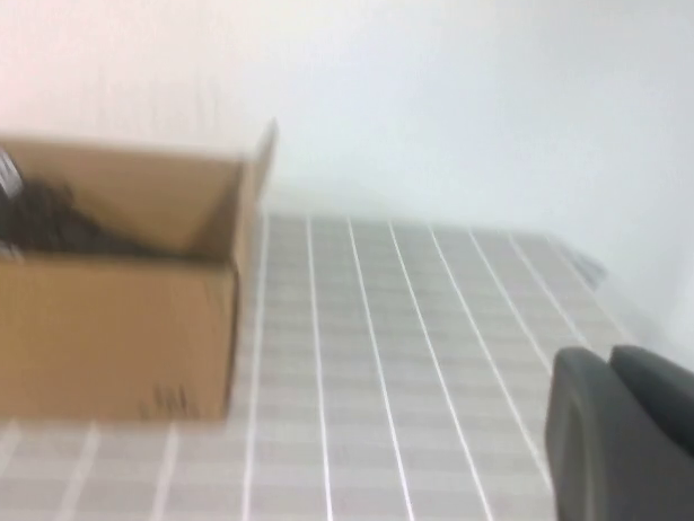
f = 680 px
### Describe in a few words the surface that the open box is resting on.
grey surface with white lines

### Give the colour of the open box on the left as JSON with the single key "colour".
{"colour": "brown"}

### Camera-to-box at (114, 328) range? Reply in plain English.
Depth: 40.2 cm.

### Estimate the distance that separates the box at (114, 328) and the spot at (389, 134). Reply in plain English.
37.1 cm or so.

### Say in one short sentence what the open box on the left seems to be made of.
It seems to be made of cardboard.

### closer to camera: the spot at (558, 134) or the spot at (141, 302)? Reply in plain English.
The spot at (141, 302).

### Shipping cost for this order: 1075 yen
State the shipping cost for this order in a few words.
1075 yen

